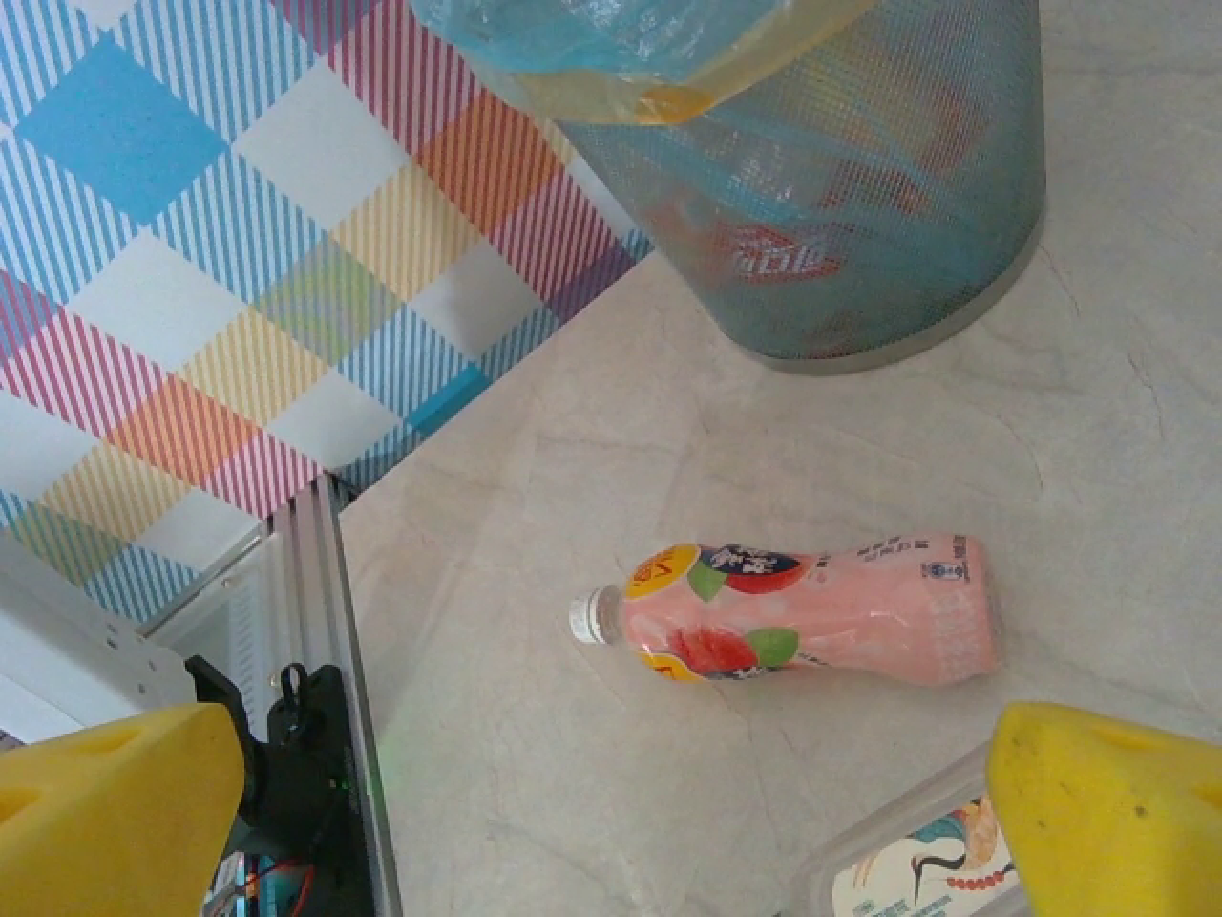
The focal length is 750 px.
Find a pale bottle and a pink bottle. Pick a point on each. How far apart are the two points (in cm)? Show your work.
Pale bottle: at (927, 862), depth ≈ 25.9 cm
Pink bottle: at (802, 612), depth ≈ 33.0 cm
Offset across the image ≈ 7.7 cm
Depth offset = 33.0 − 25.9 = 7.1 cm
Total distance = √(offset across the image² + depth offset²) = √(7.7² + 7.1²) = 10.5 cm
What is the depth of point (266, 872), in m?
0.467
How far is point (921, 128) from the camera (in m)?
0.318
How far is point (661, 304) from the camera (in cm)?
57.4
